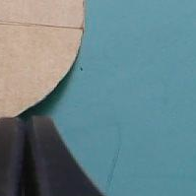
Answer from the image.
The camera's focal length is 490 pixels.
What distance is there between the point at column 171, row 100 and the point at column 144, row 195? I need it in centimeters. about 5.2 centimeters
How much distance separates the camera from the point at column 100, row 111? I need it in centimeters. about 26.5 centimeters
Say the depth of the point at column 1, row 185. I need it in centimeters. about 8.8 centimeters
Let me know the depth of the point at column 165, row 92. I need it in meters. about 0.274 meters
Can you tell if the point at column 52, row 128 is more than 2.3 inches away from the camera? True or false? true
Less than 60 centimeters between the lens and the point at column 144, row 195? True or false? true
